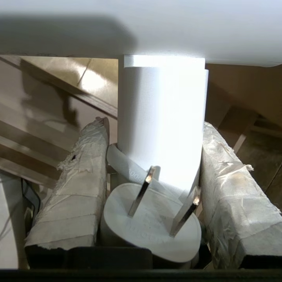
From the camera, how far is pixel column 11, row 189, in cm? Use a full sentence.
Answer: Relative to the camera, pixel column 11, row 189 sits at a depth of 75.5 centimeters.
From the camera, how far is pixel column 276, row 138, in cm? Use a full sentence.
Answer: Relative to the camera, pixel column 276, row 138 sits at a depth of 76.3 centimeters.
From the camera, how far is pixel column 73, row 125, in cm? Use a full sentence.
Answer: Relative to the camera, pixel column 73, row 125 sits at a depth of 74.8 centimeters.
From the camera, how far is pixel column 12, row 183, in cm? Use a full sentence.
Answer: Relative to the camera, pixel column 12, row 183 sits at a depth of 76.3 centimeters.
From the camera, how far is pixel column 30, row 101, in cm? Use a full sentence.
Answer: Relative to the camera, pixel column 30, row 101 sits at a depth of 70.7 centimeters.
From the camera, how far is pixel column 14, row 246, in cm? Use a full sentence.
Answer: Relative to the camera, pixel column 14, row 246 sits at a depth of 75.3 centimeters.
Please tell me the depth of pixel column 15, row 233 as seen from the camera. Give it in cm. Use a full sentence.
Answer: Measured from the camera, pixel column 15, row 233 is 75.1 centimeters away.
